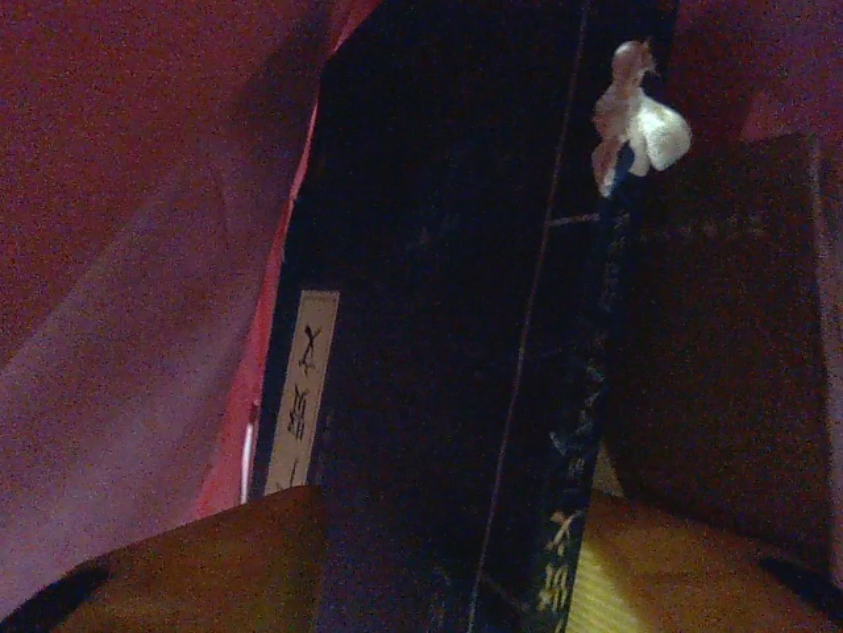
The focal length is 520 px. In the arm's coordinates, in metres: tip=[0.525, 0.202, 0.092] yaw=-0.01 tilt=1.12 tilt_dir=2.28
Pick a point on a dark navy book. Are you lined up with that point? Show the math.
Dark navy book: at (448, 330)
Going straight down, the gripper lands at: (431, 512)
Error right in the image ≈ 0.014 m
Error up in the image ≈ 0.030 m
Image right, in the arm's axes = (cos(yaw), sin(yaw)) = (cos(-0.01), sin(-0.01)) = (1.000, -0.010)
Image up, in the arm's axes = (-sin(yaw), cos(yaw)) = (0.010, 1.000)
Move = error right * image right + error up * image up = 0.014 * (1.000, -0.010) + 0.030 * (0.010, 1.000) = (0.014, 0.030) m
New position = tip + move = (0.525, 0.202) + (0.014, 0.030) = (0.539, 0.232) m
Length of the move = sqrt(0.014^2 + 0.030^2) = 0.033 m
Lined up (within 0.02 m)? 0.033 >= 0.02, so no
